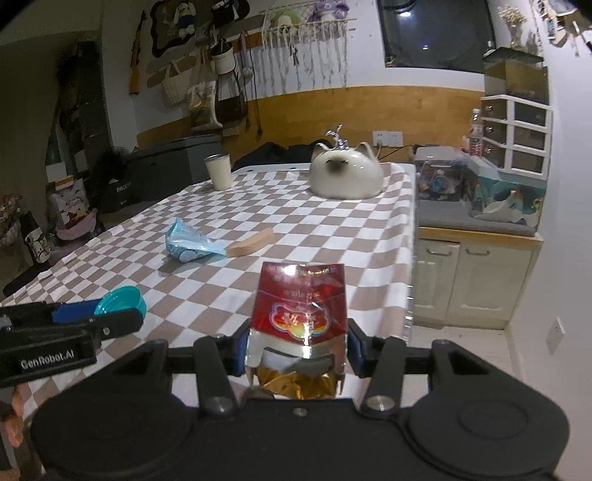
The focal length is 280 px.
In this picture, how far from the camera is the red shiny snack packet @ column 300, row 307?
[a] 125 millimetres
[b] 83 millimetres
a
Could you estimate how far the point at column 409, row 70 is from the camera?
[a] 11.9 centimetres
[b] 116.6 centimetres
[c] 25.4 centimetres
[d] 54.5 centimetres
b
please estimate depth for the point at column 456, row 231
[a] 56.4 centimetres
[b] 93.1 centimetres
b
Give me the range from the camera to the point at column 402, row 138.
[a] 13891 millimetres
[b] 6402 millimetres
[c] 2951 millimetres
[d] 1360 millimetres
d
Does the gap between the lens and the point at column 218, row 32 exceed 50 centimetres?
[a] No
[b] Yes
b
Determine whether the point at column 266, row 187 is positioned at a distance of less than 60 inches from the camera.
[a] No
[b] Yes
b
